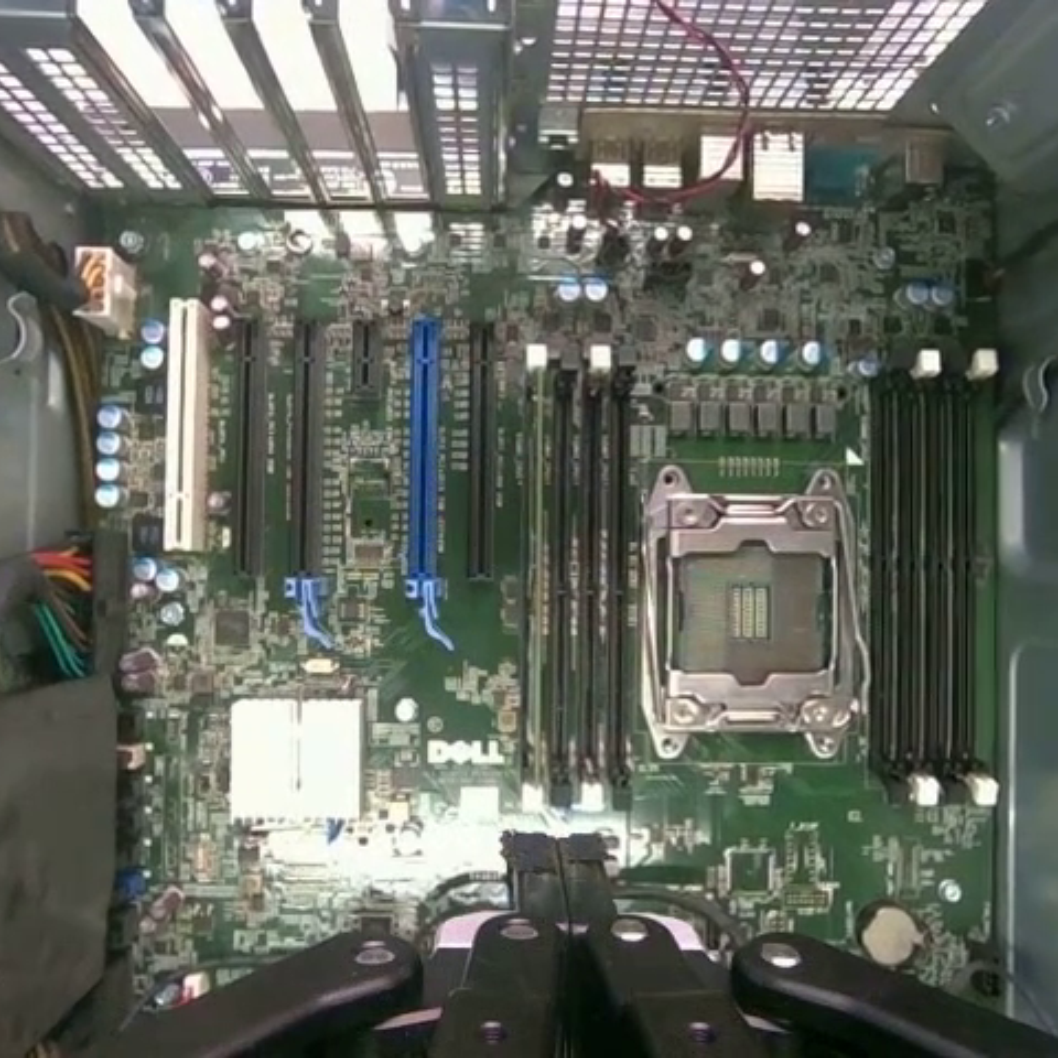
Q: Depth reading at the square heatsink in cm?
A: 29.8
Q: Can I get the width of the square heatsink in cm?
A: 4.5
Q: So how far away from us is the motherboard in this picture in cm?
A: 30.9
Q: Depth reading at the vent grille in cm?
A: 24.6
